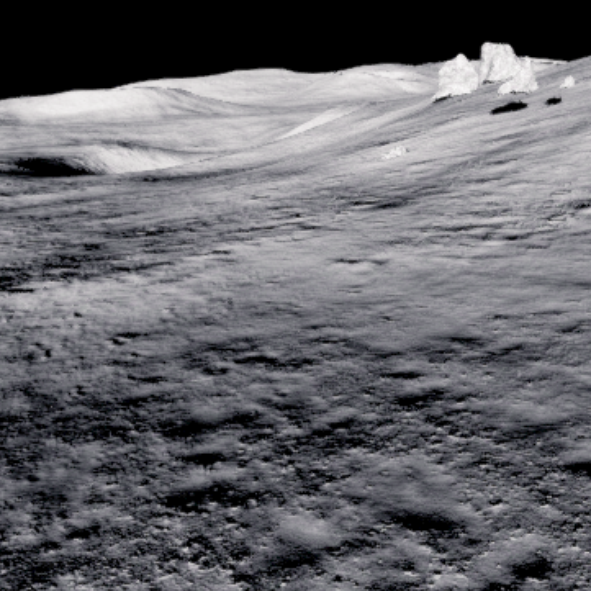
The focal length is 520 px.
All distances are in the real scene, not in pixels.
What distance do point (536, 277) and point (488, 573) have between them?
10.5 metres

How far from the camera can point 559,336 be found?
10282 mm

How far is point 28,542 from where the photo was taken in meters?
7.25

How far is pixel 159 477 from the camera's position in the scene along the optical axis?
8243 millimetres

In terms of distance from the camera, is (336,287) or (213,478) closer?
(213,478)

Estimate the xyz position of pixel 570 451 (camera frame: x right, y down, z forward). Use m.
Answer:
(3.87, 2.18, 6.77)

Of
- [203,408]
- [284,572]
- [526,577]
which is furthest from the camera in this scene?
[203,408]

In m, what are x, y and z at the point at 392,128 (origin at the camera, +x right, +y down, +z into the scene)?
(10.52, -17.37, 56.92)

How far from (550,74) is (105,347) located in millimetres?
74167

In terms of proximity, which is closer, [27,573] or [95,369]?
[27,573]

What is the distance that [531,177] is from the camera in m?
25.8

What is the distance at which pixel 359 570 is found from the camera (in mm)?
5581

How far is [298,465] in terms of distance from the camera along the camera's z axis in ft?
25.7

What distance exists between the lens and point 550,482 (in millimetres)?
6264

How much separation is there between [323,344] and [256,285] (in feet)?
22.1

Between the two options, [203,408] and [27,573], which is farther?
[203,408]

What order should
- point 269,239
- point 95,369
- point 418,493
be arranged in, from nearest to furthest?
1. point 418,493
2. point 95,369
3. point 269,239

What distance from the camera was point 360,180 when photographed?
36.5 m

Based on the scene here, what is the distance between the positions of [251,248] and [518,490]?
777 inches

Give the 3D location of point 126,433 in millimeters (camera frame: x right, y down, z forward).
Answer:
(-3073, 2590, 9898)

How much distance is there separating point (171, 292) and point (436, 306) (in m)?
10.3

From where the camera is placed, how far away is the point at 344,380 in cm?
1033

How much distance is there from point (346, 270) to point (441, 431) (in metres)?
11.0
